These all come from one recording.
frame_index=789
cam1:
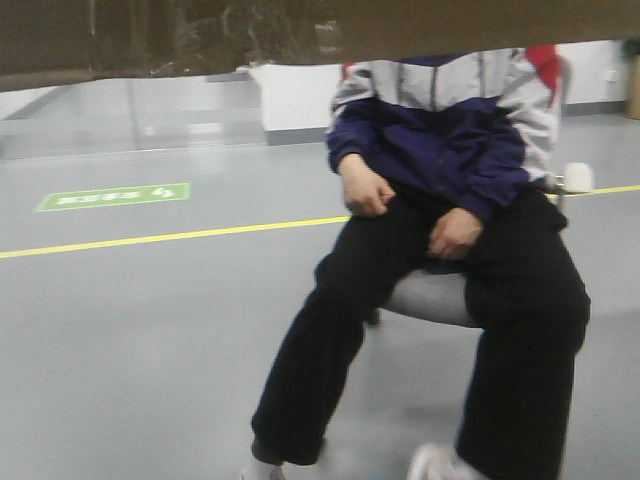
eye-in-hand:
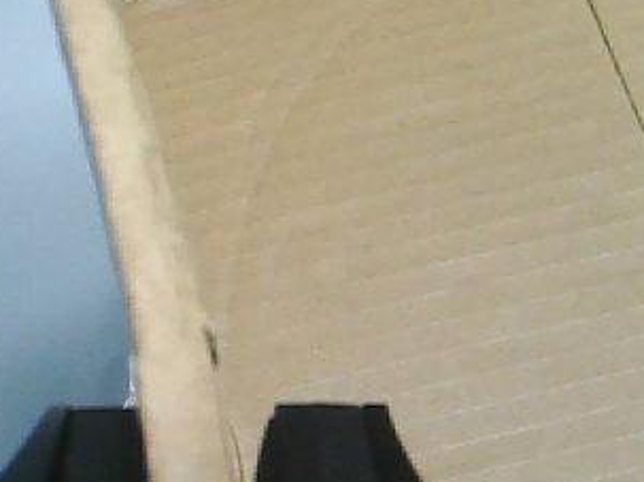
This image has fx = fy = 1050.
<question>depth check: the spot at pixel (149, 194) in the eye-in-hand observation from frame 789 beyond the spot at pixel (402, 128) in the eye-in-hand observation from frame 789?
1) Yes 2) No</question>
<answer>2) No</answer>
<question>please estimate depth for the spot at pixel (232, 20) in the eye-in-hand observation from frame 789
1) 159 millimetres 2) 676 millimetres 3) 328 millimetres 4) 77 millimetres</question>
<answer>3) 328 millimetres</answer>
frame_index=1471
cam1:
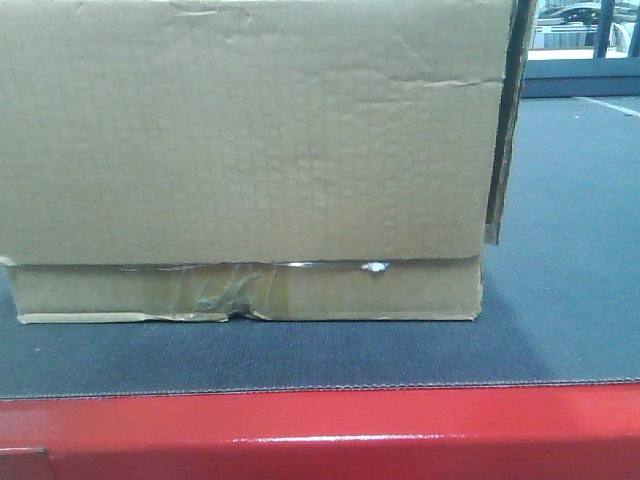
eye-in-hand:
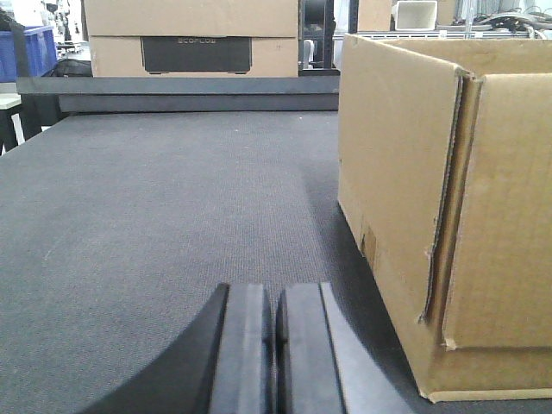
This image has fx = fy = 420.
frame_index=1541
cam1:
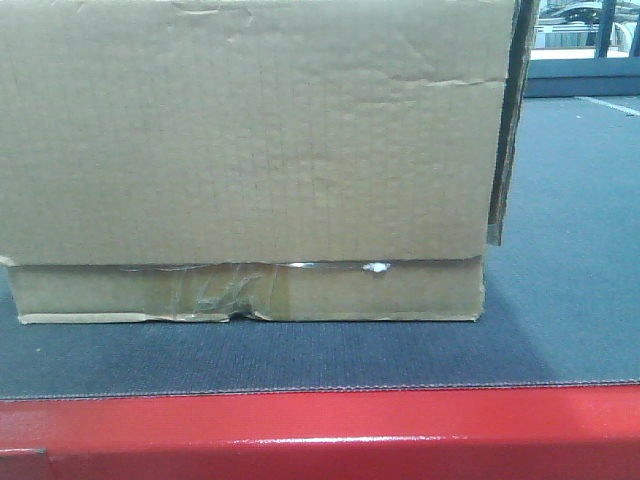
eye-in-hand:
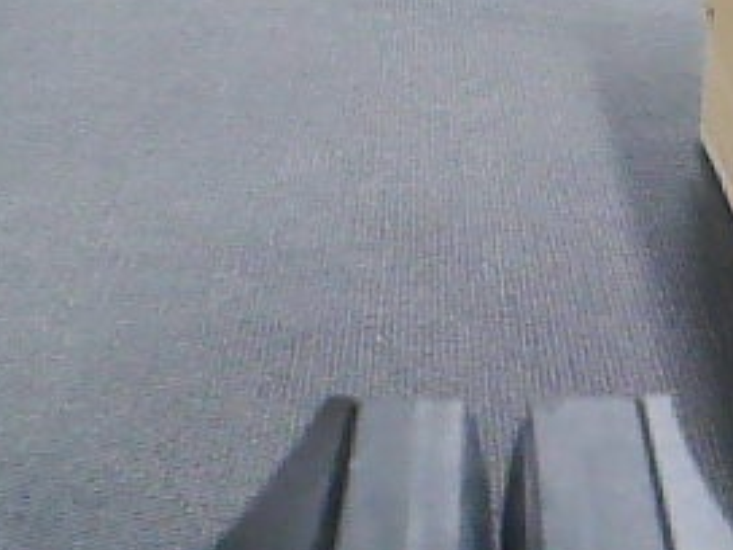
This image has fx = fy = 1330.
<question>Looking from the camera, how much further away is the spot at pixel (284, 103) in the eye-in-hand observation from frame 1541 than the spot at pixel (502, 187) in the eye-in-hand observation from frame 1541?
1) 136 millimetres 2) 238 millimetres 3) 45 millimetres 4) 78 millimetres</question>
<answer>4) 78 millimetres</answer>
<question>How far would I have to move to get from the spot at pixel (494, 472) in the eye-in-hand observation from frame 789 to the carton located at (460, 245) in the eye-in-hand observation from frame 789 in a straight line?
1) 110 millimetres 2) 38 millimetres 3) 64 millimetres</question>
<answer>3) 64 millimetres</answer>
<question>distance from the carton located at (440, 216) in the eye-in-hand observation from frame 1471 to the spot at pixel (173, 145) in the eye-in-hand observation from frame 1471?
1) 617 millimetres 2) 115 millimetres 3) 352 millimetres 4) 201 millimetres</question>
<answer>1) 617 millimetres</answer>
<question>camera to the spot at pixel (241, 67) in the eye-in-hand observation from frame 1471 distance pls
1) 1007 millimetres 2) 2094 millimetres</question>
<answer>1) 1007 millimetres</answer>
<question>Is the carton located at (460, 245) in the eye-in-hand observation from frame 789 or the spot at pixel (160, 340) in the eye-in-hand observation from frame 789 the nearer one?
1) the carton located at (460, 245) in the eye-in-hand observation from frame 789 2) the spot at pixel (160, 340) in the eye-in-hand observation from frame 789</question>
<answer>2) the spot at pixel (160, 340) in the eye-in-hand observation from frame 789</answer>
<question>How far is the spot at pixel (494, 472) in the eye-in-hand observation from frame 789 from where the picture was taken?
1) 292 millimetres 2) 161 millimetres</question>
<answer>1) 292 millimetres</answer>
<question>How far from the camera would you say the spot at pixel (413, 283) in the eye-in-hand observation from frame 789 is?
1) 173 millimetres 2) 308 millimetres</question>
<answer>2) 308 millimetres</answer>
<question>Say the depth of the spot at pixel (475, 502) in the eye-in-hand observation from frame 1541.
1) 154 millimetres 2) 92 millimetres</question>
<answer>2) 92 millimetres</answer>
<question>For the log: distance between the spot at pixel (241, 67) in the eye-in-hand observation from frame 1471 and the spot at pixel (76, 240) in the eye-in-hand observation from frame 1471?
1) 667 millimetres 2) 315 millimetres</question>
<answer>1) 667 millimetres</answer>
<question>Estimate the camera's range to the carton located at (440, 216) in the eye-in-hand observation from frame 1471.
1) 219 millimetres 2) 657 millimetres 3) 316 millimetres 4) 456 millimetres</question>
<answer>1) 219 millimetres</answer>
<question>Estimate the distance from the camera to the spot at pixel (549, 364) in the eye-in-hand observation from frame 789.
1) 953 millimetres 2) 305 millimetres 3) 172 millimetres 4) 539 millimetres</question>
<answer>2) 305 millimetres</answer>
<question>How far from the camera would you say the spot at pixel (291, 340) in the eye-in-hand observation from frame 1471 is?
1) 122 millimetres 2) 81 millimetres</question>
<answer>2) 81 millimetres</answer>
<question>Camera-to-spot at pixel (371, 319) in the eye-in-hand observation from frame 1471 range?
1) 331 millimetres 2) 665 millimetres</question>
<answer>1) 331 millimetres</answer>
